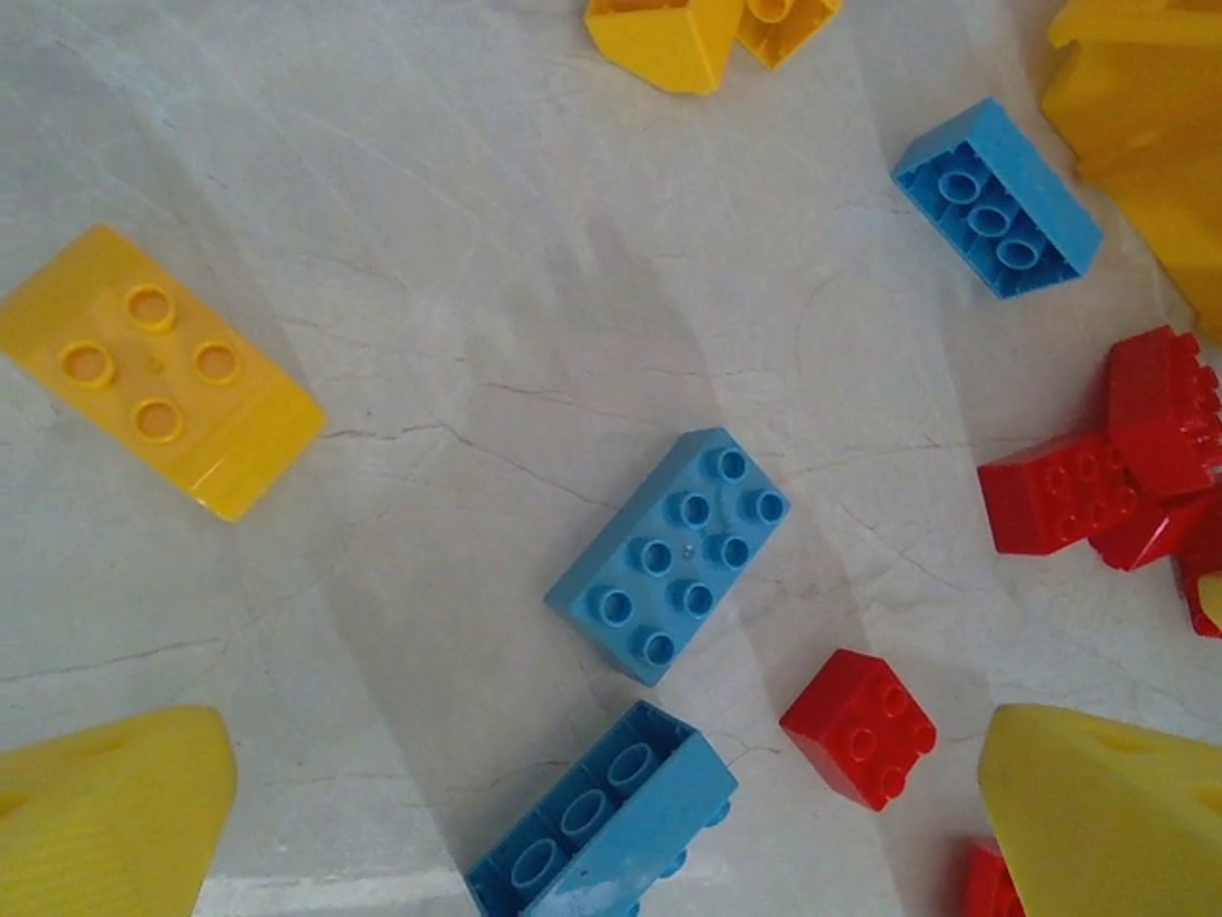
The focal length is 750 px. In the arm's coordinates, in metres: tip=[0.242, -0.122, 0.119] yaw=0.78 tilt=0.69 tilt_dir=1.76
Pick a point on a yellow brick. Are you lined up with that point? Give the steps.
Yellow brick: at (163, 373)
Going straight down, the gripper lands at: (432, 644)
Error right in the image ≈ -0.059 m
Error up in the image ≈ 0.060 m
Image right, in the arm's axes = (cos(yaw), sin(yaw)) = (cos(0.78), sin(0.78)) = (0.711, 0.703)
Image up, in the arm's axes = (-sin(yaw), cos(yaw)) = (-0.703, 0.711)
Move = error right × image right + error up × image up = -0.059 × (0.711, 0.703) + 0.060 × (-0.703, 0.711) = (-0.084, 0.001) m
Target = tip + move = (0.242, -0.122) + (-0.084, 0.001) = (0.158, -0.121) m
Distance to move = √((-0.084)² + 0.001²) = 0.084 m
Lined up (within 0.02 m)? 0.084 ≥ 0.02, so no
